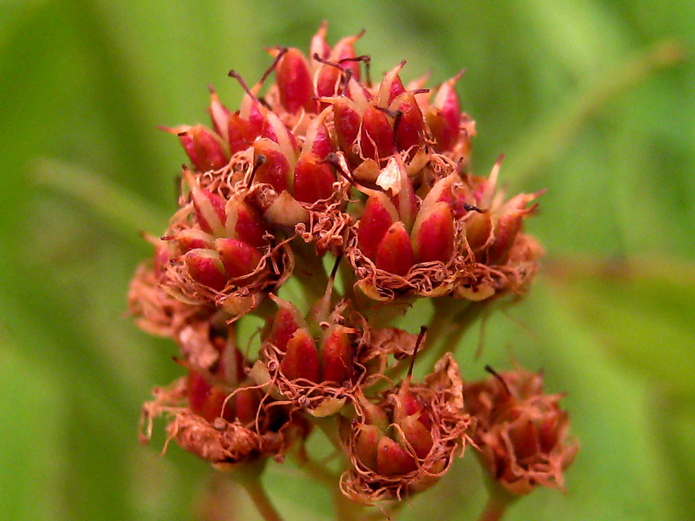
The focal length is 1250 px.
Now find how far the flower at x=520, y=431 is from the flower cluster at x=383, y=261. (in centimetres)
I'd say 1.5 cm.
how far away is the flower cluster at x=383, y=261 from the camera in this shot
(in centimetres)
Looks like 6.1 cm.
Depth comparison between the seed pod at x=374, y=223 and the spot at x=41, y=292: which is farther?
I think the spot at x=41, y=292.
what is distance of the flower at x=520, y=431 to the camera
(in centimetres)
The depth is 6.9 cm.
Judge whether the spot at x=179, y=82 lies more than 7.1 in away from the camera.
no
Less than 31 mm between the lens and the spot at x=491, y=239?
no
